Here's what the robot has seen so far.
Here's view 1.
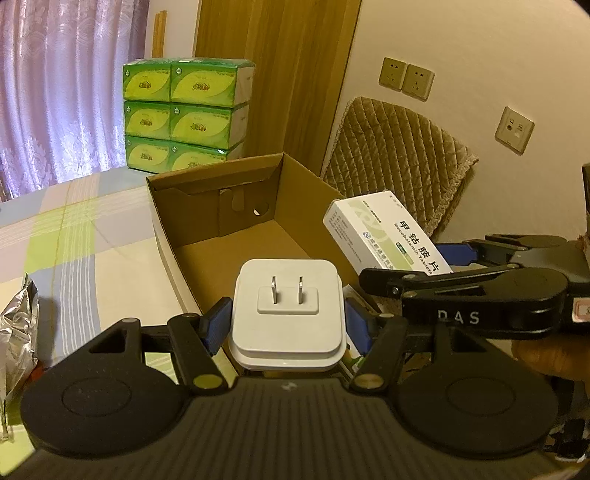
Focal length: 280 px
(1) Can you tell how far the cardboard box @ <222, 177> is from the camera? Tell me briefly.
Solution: About 363 mm from the camera.
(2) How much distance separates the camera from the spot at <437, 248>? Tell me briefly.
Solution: 211 mm.
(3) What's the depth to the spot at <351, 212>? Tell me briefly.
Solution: 204 mm or so.
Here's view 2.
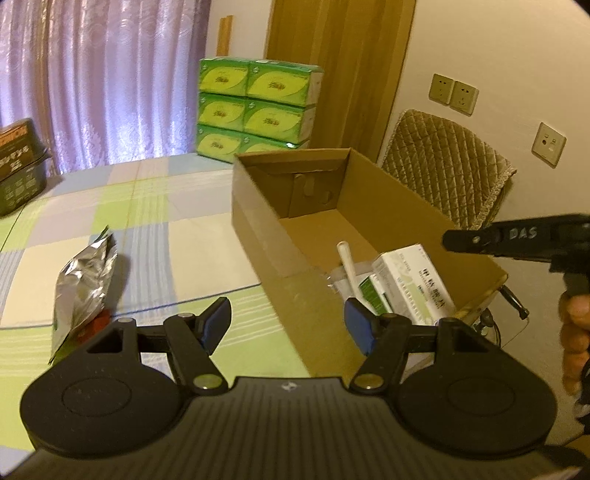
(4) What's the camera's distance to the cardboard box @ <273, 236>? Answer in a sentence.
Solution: That's 278 mm.
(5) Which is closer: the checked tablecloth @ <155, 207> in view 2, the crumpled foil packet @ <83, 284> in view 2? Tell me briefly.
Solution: Should be the crumpled foil packet.
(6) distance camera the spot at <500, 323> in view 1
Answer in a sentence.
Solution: I'd say 86 mm.
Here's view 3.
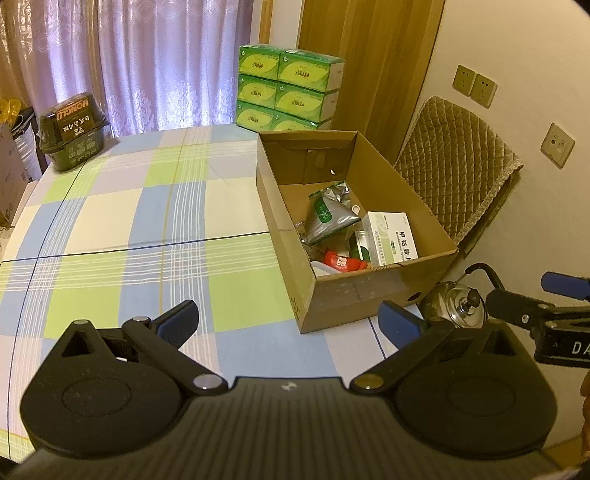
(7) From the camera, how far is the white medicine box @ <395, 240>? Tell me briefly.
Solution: Looks like 388 mm.
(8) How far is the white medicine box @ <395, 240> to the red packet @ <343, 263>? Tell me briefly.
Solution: Somewhere around 85 mm.
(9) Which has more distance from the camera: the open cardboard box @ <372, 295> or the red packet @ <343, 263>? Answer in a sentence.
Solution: My answer is the red packet.
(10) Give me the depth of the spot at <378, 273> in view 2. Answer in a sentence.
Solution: I'd say 294 mm.
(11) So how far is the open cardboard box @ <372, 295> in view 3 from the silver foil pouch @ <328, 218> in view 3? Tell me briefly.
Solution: Straight line: 135 mm.
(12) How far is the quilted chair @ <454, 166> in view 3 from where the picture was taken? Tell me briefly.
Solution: Close to 712 mm.
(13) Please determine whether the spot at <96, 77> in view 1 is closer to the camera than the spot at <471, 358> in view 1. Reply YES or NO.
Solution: NO
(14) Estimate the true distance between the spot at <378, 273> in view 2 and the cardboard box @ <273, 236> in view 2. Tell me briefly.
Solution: Just about 123 mm.
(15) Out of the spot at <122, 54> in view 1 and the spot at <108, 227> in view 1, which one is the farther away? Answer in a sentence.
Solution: The farther one is the spot at <122, 54> in view 1.
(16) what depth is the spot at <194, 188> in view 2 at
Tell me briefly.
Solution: 526 mm or so.
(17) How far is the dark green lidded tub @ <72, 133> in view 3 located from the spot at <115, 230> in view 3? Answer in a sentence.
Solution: They're about 329 mm apart.
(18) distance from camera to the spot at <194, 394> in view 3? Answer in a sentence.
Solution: Its depth is about 56 mm.
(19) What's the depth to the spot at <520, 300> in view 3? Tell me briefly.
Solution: Roughly 139 mm from the viewpoint.
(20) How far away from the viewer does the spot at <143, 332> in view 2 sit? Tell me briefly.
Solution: Roughly 85 mm from the viewpoint.
